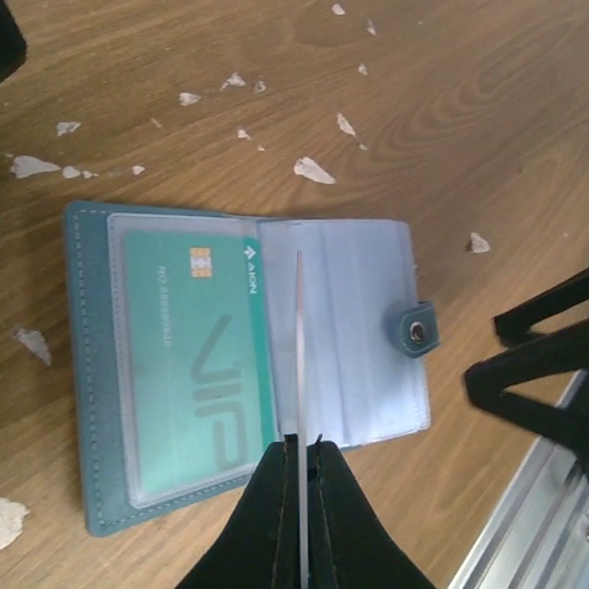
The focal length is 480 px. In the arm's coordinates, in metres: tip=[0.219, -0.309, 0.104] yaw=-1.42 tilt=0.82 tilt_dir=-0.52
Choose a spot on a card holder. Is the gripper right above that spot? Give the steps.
Card holder: at (178, 420)
Where the gripper would land: (173, 435)
Gap right in the picture ≈ 0.002 m
Gap up in the picture ≈ 0.005 m
Picture right, in the arm's axes = (cos(yaw), sin(yaw)) = (cos(-1.42), sin(-1.42)) = (0.150, -0.989)
Picture up, in the arm's axes = (-sin(yaw), cos(yaw)) = (0.989, 0.150)
Move = gap right × picture right + gap up × picture up = 0.002 × (0.150, -0.989) + 0.005 × (0.989, 0.150) = (0.005, -0.001) m
Goal = tip + move = (0.219, -0.309) + (0.005, -0.001) = (0.224, -0.310) m
Distance to move = √(0.005² + (-0.001)²) = 0.005 m
Lined up (within 0.02 m)? 0.005 < 0.02, so yes
